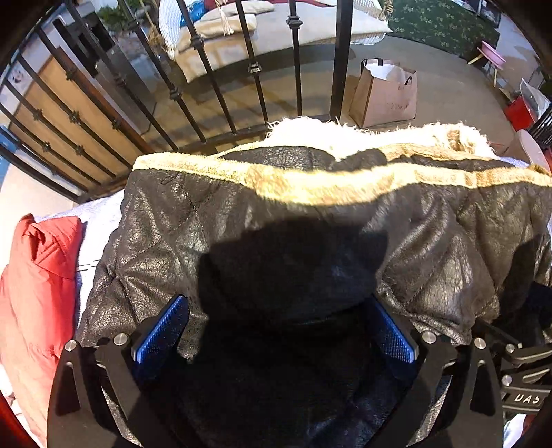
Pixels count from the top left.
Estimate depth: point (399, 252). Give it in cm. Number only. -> 10.4
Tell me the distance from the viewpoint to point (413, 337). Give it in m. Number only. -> 0.065
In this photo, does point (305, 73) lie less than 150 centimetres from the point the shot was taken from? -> yes
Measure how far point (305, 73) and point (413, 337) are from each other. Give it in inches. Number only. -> 51.5
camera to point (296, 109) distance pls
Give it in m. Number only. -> 0.860
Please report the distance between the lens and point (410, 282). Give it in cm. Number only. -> 10.0
